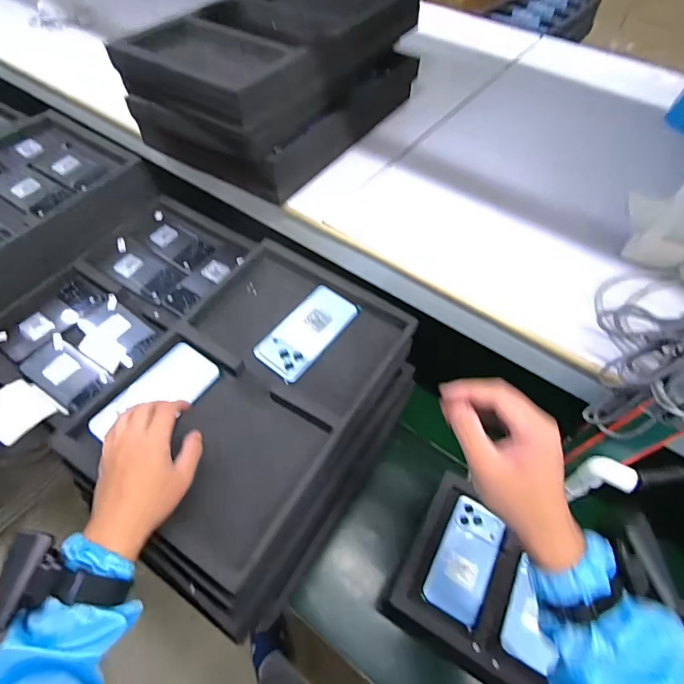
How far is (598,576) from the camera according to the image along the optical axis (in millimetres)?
297

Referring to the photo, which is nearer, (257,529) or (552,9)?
(257,529)

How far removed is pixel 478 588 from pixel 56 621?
527 mm

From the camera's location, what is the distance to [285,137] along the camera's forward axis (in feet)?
1.807

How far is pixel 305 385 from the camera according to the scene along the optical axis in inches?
22.75

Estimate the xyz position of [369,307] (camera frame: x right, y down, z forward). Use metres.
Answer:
(0.043, -0.055, 0.646)

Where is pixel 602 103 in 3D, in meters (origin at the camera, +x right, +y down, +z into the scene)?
(0.533, -0.489, 0.841)

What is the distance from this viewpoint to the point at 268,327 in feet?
2.020

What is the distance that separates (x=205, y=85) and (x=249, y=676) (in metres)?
1.432

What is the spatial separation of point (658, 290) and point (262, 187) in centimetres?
55.5

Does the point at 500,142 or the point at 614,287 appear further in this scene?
the point at 500,142

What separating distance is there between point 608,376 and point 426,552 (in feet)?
1.185

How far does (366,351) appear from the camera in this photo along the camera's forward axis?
611 mm

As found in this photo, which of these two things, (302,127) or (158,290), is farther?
(158,290)

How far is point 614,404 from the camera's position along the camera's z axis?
0.468 m

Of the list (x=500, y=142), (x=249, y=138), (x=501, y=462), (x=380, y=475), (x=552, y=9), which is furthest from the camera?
(x=552, y=9)

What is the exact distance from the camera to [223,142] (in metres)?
0.529

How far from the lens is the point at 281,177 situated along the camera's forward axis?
572mm

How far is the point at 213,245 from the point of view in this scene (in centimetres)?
74.3

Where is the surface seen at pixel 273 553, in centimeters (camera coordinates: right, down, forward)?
(-7.9, 24.1, 45.7)

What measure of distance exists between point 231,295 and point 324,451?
29.3 cm

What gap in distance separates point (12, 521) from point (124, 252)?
1138 mm

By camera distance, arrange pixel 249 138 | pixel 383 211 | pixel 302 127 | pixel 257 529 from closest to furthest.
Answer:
1. pixel 257 529
2. pixel 249 138
3. pixel 302 127
4. pixel 383 211
